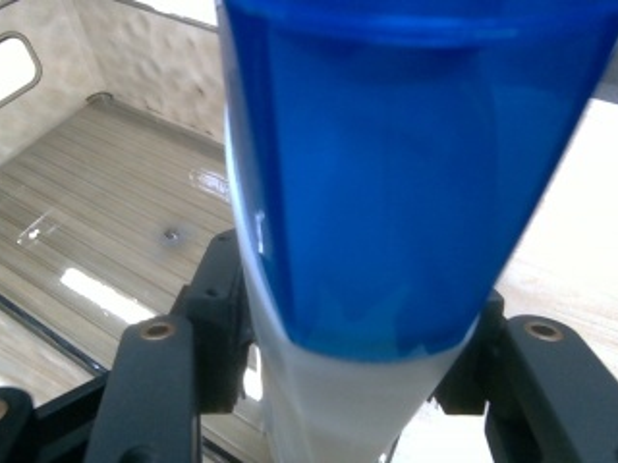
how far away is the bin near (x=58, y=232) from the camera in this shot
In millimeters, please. 218
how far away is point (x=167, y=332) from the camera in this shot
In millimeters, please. 68
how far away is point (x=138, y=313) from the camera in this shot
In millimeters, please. 193
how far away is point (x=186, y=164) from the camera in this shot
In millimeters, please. 251
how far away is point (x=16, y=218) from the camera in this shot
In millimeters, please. 222
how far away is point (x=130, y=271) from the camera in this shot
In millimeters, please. 206
